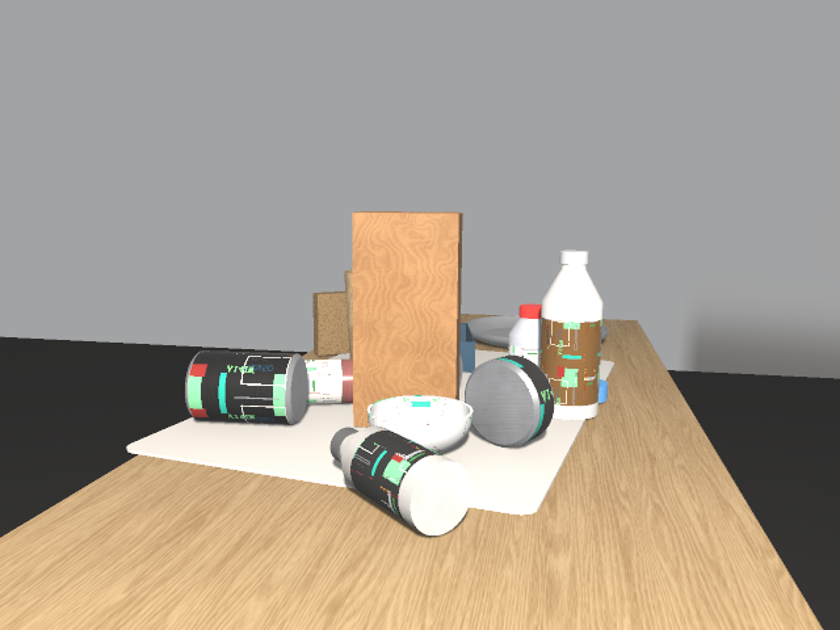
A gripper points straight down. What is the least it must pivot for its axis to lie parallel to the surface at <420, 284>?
0 degrees
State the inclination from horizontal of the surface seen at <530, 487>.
0 degrees
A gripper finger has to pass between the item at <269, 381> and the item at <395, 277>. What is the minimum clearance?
5.7 cm
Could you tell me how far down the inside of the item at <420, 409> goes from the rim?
3.4 cm
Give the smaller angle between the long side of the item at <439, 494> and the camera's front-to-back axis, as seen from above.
35 degrees
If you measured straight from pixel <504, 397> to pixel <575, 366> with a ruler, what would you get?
13.1 cm
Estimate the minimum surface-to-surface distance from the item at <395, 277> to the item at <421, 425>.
1.1 cm
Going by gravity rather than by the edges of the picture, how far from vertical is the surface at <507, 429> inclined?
0 degrees
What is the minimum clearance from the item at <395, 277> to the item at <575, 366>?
9.1 cm
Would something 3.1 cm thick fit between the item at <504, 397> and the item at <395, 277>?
no
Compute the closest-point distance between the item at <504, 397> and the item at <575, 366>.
8.8 cm
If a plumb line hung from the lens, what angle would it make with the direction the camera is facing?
81 degrees
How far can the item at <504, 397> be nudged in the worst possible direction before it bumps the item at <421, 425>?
0.5 cm
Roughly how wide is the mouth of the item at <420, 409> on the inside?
9.3 cm
